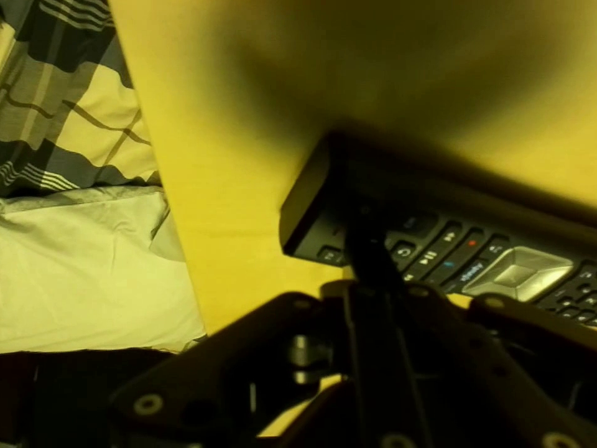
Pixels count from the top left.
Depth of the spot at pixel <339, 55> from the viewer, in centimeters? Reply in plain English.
I'd estimate 14.4 cm.
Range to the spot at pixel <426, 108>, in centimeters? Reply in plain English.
Roughly 16.0 cm from the viewpoint.
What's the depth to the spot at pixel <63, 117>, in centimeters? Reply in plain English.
61.7 cm or so.
